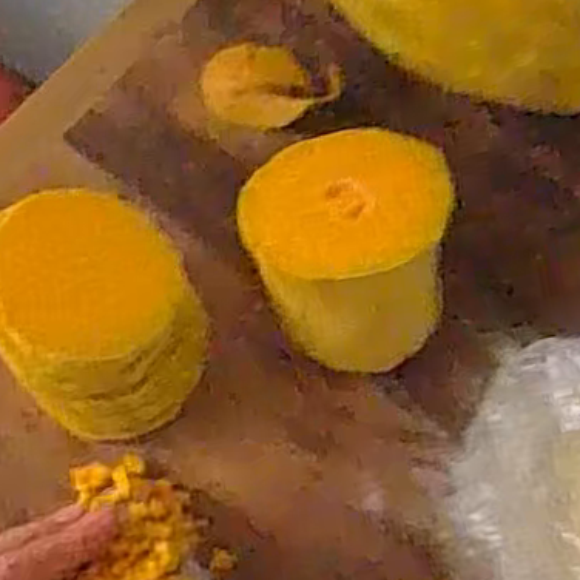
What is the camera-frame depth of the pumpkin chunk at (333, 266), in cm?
47.0
